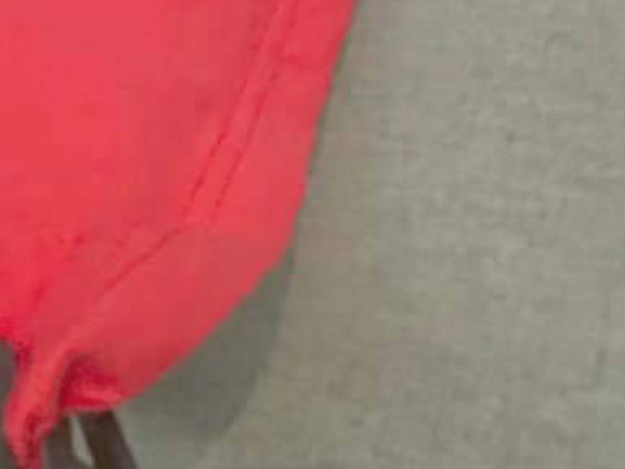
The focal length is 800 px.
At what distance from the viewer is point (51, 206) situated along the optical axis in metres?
0.18

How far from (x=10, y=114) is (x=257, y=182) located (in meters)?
0.07

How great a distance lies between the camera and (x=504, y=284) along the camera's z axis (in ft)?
0.64

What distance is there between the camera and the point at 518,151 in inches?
8.18

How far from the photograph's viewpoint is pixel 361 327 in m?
0.19

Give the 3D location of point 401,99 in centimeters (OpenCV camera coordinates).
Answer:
(1.9, -3.2, 21.3)

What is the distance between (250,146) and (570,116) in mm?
71

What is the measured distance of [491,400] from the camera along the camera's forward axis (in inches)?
7.33

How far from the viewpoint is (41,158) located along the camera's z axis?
0.622 feet

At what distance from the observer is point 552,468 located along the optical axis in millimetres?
182

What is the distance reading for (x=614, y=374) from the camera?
0.19 metres

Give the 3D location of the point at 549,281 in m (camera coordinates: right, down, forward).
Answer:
(0.048, 0.011, 0.196)

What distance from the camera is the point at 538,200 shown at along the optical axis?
0.20m

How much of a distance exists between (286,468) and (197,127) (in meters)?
0.08

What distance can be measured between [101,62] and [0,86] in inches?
1.07

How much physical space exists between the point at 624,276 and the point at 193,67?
105mm

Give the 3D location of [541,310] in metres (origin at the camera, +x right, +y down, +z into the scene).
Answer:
(0.046, 0.017, 0.193)
